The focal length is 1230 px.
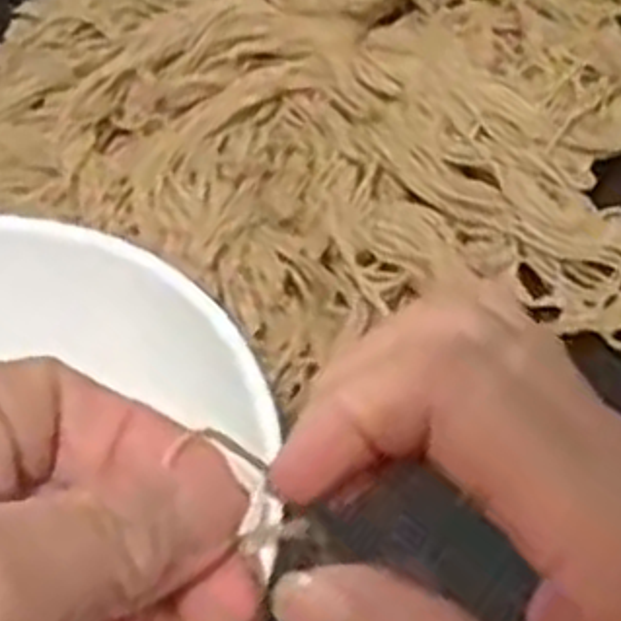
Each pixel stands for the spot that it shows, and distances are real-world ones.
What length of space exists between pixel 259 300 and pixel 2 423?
22.0cm

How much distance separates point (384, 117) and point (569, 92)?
3.28 inches

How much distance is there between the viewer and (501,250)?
0.462m

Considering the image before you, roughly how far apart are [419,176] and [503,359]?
0.240 m

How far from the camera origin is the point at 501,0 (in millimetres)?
525

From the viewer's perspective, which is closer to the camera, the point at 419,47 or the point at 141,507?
the point at 141,507

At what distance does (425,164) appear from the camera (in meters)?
0.471

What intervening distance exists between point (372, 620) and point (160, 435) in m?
0.052

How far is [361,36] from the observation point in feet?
1.608

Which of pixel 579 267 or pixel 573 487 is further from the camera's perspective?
pixel 579 267

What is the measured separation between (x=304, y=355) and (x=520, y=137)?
0.130 m

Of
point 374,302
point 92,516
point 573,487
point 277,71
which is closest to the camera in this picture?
point 92,516

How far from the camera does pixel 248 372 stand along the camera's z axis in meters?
0.277

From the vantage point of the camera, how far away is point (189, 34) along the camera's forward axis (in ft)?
1.645

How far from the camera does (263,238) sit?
1.431 feet

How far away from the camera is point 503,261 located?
46.0cm

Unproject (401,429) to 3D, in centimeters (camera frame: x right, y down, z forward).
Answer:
(1.7, 2.2, 22.6)

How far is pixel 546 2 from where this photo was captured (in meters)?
0.531

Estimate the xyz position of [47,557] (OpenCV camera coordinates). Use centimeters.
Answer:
(-3.9, 3.7, 19.0)

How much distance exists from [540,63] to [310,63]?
0.334ft

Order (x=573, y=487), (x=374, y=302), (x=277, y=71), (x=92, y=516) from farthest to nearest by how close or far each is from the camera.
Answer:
(x=277, y=71), (x=374, y=302), (x=573, y=487), (x=92, y=516)

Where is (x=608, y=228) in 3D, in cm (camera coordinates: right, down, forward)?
(11.2, -3.1, 45.8)
